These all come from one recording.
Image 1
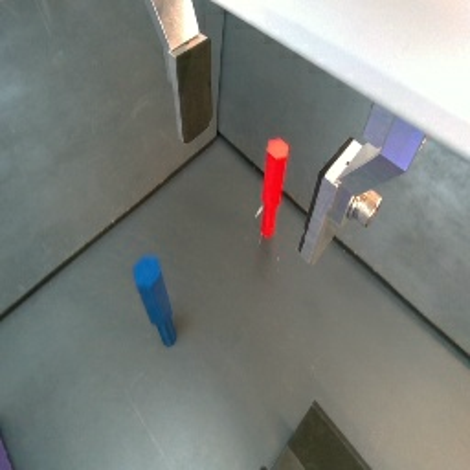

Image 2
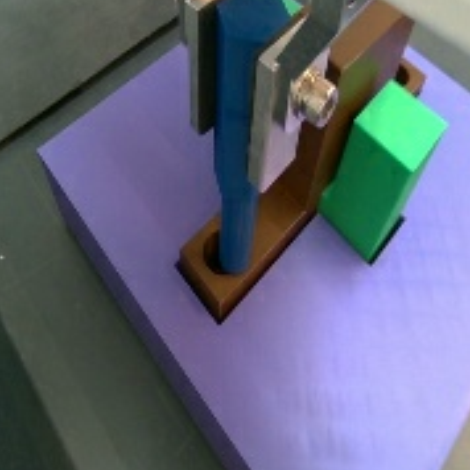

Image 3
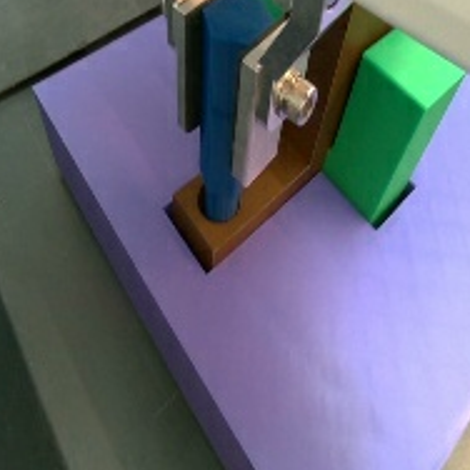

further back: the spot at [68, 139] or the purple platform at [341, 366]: The spot at [68, 139].
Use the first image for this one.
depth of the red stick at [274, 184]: 300mm.
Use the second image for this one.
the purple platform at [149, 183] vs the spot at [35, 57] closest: The purple platform at [149, 183].
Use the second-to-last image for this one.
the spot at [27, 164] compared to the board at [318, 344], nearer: The board at [318, 344].
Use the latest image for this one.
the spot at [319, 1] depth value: 96mm.
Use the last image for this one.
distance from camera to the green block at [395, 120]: 160mm.
